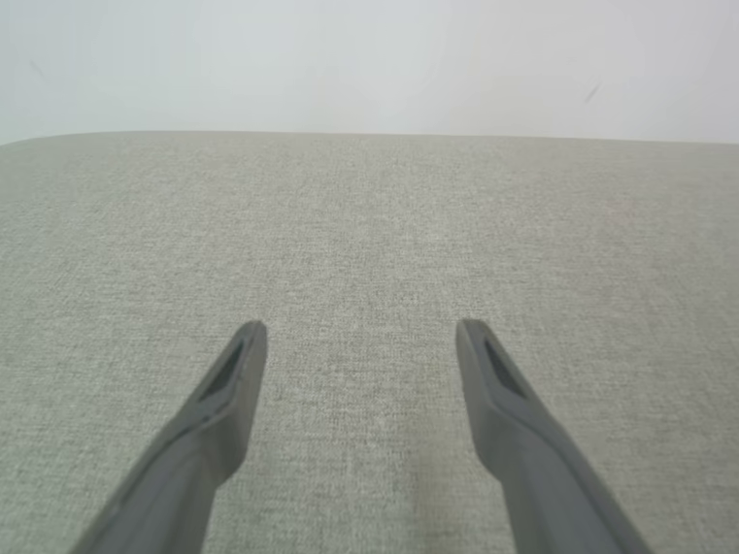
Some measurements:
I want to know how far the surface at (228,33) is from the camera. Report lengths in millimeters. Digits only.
501
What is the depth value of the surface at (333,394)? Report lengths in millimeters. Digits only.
166
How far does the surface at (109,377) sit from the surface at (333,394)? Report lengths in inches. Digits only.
3.3
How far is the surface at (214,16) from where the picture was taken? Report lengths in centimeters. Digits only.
49.1
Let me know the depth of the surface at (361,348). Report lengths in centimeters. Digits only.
18.3
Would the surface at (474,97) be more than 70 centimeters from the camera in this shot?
no
